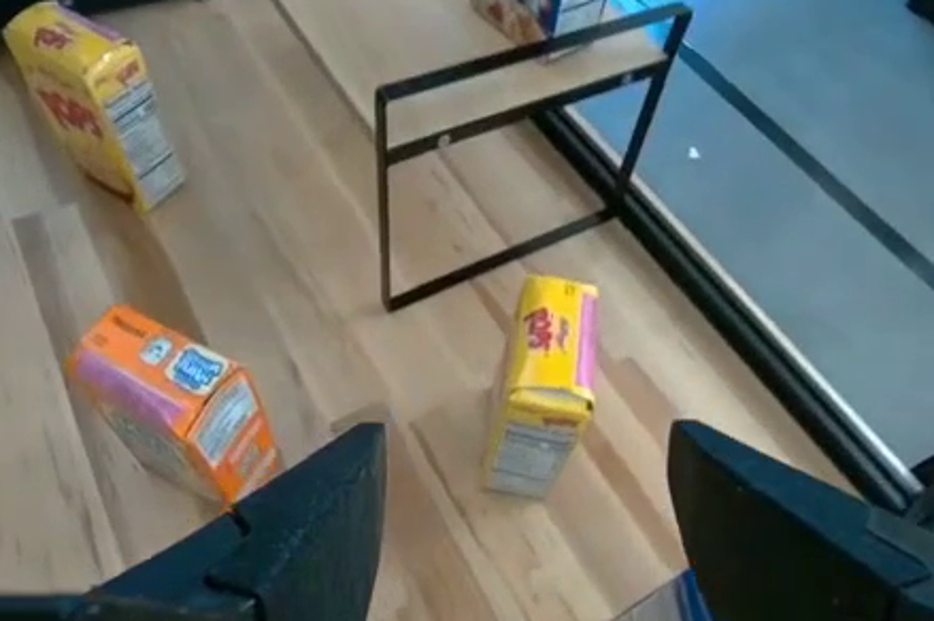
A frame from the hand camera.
closer to the fingers: the yellow cereal box at (81, 62) or the orange box at (171, 392)
orange box
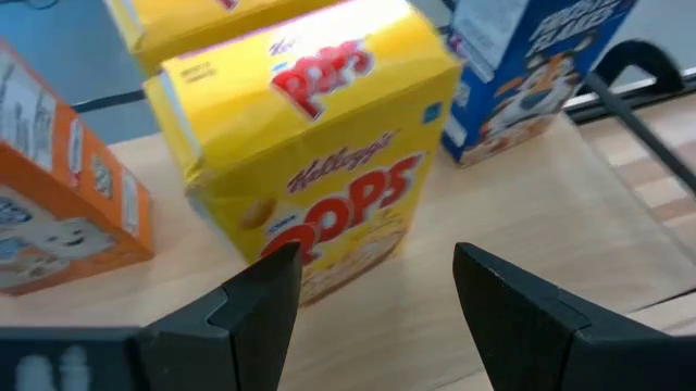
closer to the fingers: the orange-red cereal box at (76, 229) or the yellow cereal box at (300, 110)
yellow cereal box
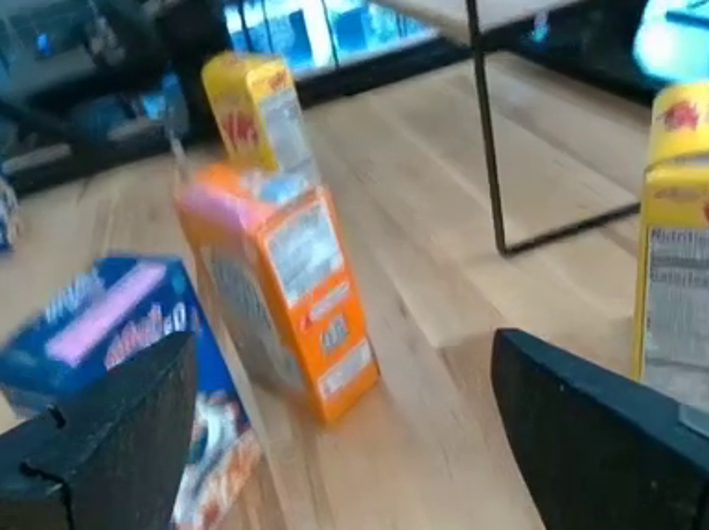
closer to the fingers: the orange box at (256, 216) or the yellow cereal box at (249, 83)
orange box
